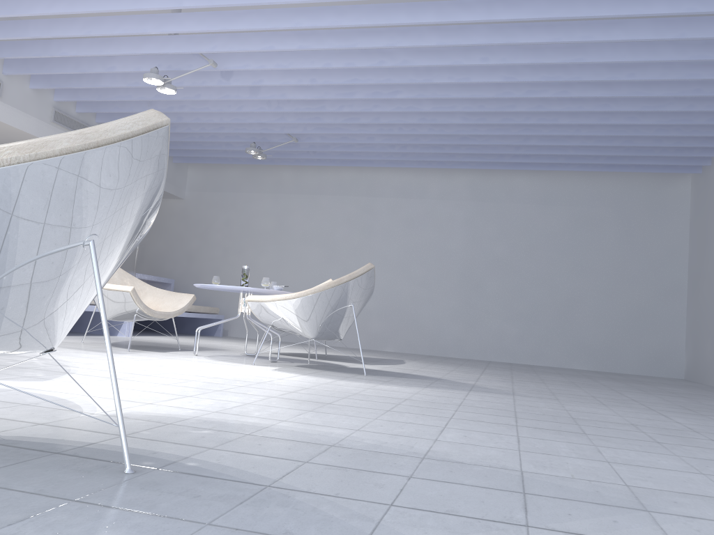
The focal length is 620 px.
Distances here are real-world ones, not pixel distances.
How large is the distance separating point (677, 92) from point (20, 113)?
616 centimetres

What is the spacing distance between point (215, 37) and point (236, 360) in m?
2.64

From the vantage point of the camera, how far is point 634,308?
305 inches

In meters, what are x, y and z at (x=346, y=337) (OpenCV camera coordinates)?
(-0.15, 0.97, 8.59)

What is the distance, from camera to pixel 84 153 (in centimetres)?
117

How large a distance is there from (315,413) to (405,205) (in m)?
6.54

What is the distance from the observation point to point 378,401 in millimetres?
2768

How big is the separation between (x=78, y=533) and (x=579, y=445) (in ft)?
5.32

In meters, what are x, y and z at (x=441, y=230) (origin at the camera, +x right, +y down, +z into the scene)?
(1.15, -0.50, 8.44)

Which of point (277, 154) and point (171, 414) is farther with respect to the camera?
point (277, 154)

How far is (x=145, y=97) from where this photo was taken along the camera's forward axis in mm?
6389

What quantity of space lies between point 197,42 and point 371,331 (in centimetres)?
463

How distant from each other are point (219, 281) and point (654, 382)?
438cm

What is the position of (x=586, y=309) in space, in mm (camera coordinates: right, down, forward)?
(2930, 538, 7886)

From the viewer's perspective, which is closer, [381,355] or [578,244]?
[381,355]

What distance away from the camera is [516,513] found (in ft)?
3.91

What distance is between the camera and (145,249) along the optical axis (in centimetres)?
949

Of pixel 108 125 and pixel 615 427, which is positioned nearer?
pixel 108 125

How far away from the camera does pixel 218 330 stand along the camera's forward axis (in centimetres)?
860

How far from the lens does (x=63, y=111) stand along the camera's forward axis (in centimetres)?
682

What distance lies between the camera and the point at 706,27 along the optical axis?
4.18 meters

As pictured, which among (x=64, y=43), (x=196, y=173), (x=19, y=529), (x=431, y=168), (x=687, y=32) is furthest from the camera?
(x=196, y=173)

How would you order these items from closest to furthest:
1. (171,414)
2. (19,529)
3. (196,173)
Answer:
(19,529) < (171,414) < (196,173)
